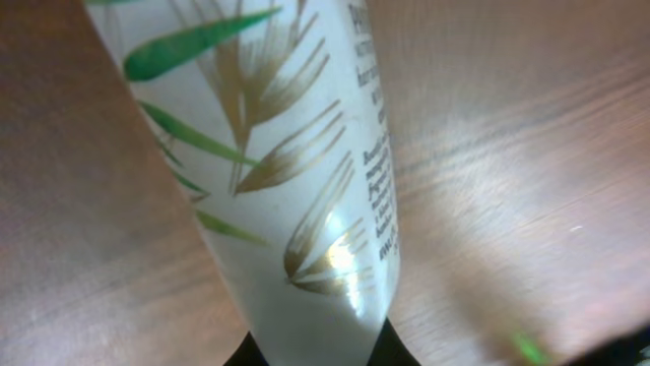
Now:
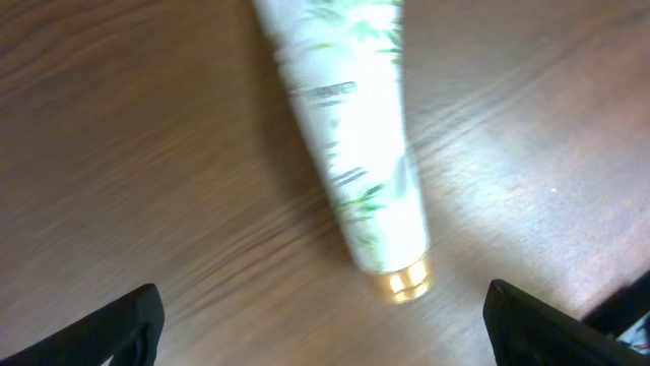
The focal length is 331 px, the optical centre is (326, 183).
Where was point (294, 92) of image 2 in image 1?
moved
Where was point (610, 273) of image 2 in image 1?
[608, 323]
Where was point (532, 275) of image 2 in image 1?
[529, 313]
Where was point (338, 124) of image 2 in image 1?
moved
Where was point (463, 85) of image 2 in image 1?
[512, 94]
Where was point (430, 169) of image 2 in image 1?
[452, 182]
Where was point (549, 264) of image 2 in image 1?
[550, 305]
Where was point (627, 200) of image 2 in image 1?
[645, 253]
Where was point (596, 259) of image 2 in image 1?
[597, 307]
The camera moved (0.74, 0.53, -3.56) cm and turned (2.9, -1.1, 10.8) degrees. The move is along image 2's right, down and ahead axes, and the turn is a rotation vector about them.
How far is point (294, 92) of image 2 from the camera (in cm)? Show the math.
Same point in image 1: it moved, so can't triangulate
Depth: about 18.5 cm
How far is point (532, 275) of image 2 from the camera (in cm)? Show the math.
Same point in image 1: (529, 313)
Lens distortion: small
Corrected for the turn = (529, 313) rotated by (-2.9, 1.1, -10.8) degrees = (565, 292)
Shift in x = 565 - 532 = 33 px
Pixels from centre = 565 - 326 = 239 px
Depth = (focal length * move right - pixels from centre * move ahead) / shift = (331 * 0.74 - 239 * (-3.56)) / 33 = (244.94 - (-850.84)) / 33 = 1095.78 / 33 = 33.2 cm
